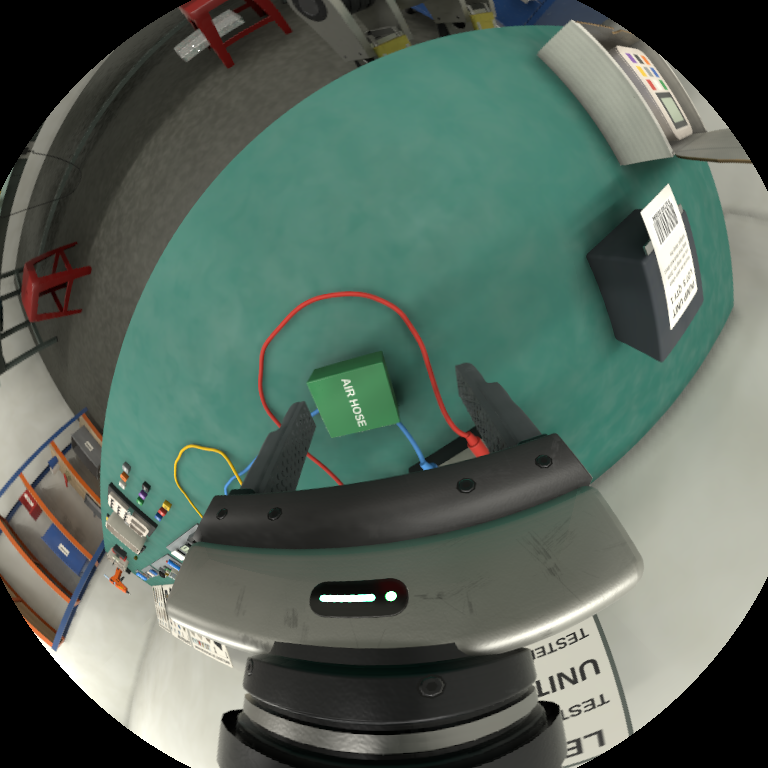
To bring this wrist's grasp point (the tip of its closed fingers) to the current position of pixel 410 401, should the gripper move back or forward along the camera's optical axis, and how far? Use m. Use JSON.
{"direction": "forward", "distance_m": 0.084}

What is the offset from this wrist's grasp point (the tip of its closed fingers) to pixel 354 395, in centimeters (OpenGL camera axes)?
(-2.2, -0.1, -4.9)

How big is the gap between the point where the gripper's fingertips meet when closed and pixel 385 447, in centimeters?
12.2

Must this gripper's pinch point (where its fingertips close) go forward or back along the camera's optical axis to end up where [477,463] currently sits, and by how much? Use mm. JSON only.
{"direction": "back", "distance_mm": 92}

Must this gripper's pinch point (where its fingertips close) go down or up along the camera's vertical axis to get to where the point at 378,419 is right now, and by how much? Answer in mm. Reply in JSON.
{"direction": "down", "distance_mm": 21}

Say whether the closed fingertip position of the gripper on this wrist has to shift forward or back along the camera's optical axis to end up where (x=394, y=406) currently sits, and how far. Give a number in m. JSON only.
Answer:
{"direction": "forward", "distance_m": 0.054}

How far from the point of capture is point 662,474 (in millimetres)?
220

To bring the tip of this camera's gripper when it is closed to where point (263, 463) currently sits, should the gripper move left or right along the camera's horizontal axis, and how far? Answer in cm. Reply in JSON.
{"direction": "left", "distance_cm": 5.2}

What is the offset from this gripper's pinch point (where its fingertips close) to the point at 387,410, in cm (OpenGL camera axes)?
(0.4, -1.3, -5.5)

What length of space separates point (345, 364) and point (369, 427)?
0.056m

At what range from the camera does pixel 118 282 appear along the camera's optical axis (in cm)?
80.8

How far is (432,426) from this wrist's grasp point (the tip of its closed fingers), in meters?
0.114

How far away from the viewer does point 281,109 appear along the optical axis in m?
0.564

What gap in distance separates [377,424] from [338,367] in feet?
0.187

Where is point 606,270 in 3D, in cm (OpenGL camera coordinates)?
(20.1, 10.3, -15.7)

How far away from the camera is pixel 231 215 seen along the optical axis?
0.158 metres

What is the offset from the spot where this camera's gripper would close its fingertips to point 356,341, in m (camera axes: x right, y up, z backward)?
(-0.021, 0.043, -0.059)

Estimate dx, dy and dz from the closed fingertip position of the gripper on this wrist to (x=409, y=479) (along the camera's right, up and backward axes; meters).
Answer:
(0.008, -0.016, 0.090)

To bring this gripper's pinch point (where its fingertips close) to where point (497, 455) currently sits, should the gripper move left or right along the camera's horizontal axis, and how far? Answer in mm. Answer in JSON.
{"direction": "right", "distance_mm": 31}

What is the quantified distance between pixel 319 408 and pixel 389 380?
2.42 inches
